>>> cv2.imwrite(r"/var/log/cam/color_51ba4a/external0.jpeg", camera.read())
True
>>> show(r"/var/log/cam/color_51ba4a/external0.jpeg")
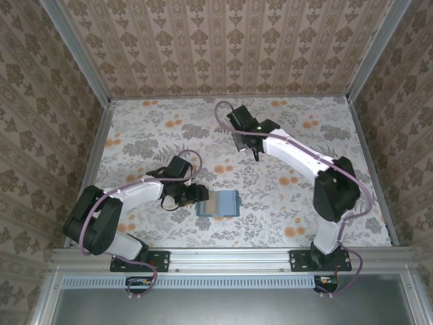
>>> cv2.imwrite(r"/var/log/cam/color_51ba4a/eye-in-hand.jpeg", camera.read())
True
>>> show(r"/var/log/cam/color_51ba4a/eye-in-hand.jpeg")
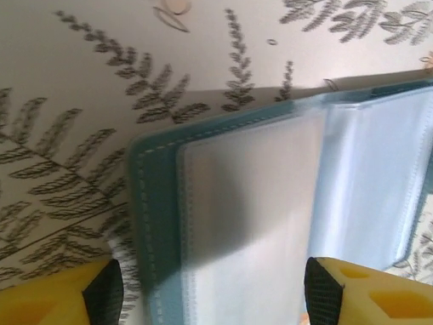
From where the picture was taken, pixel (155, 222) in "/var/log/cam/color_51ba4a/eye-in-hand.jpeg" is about 83 millimetres away.
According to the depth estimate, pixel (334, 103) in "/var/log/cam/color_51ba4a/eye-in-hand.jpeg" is 116 millimetres from the camera.
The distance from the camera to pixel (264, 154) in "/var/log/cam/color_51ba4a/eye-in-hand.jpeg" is 99 millimetres.
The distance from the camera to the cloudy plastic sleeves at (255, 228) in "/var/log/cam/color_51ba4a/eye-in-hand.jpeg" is 107 millimetres.
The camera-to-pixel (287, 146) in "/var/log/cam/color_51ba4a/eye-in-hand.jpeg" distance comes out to 104 millimetres.
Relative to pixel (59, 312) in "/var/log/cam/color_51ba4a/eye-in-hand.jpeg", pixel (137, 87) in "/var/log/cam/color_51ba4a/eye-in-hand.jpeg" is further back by 20 millimetres.
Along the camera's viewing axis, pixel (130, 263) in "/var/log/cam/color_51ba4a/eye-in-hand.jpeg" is 101 millimetres out.
